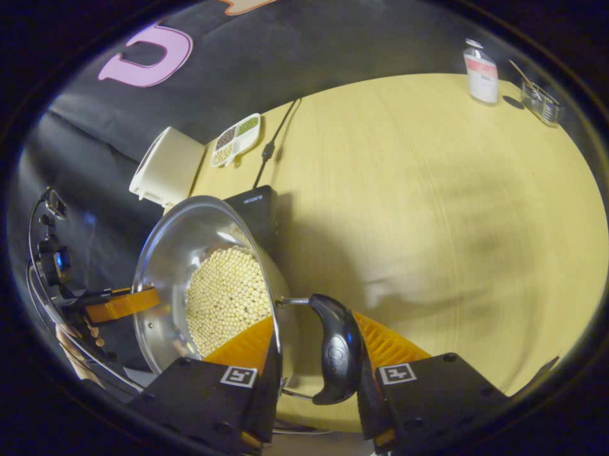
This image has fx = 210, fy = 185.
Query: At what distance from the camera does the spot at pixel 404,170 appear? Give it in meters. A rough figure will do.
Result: 0.25 m.
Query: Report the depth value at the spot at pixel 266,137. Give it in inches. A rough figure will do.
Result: 17 in.
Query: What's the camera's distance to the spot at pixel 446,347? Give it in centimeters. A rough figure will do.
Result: 15 cm.
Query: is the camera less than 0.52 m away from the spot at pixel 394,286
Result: Yes.
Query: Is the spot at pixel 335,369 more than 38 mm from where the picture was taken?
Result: Yes.
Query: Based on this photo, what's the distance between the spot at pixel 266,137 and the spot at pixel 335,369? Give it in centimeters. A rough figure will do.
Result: 48 cm.
